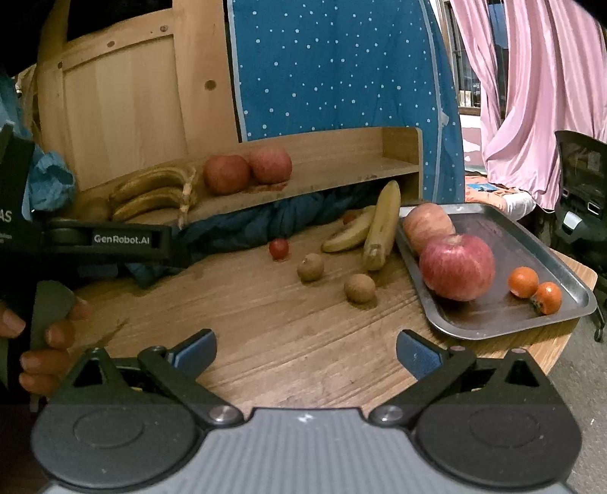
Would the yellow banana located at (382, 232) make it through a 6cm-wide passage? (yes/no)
yes
